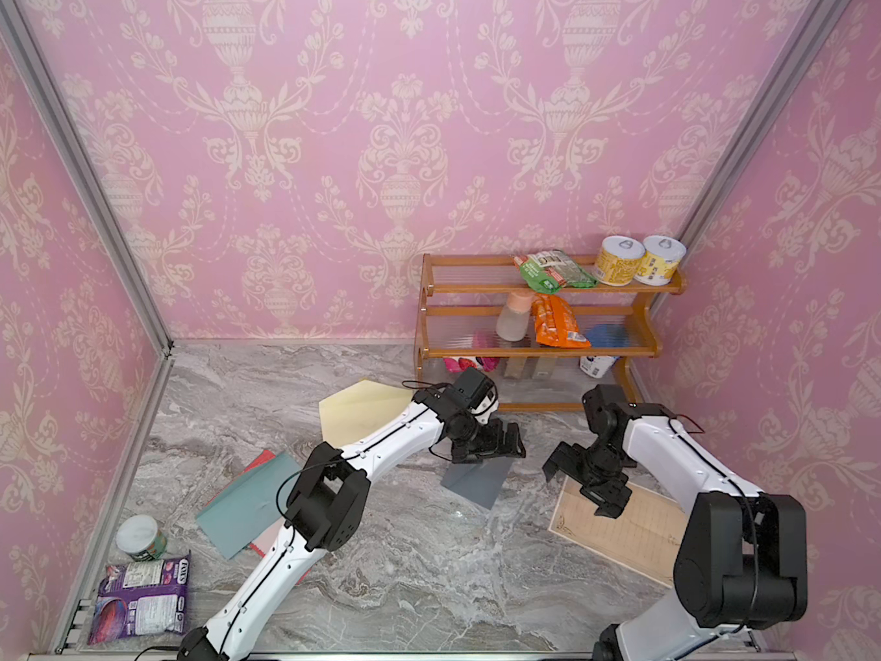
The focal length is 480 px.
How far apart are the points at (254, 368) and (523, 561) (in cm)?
73.1
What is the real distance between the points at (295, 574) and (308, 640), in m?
0.215
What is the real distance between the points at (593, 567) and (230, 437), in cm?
76.4
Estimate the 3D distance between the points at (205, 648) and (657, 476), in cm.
63.0
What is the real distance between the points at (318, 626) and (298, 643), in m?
0.041
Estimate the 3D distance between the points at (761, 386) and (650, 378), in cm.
32.3
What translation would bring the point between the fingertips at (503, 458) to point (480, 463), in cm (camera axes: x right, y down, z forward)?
-4.0, 1.4, 2.2
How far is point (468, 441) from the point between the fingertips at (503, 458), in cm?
13.8
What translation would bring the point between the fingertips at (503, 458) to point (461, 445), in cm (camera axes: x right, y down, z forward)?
-10.0, -3.5, -9.0
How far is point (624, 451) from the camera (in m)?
0.655
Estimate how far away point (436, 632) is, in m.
0.807
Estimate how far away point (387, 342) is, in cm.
126.5
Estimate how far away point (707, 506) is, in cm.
46.8
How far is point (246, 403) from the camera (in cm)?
111.0
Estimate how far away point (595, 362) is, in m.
1.091
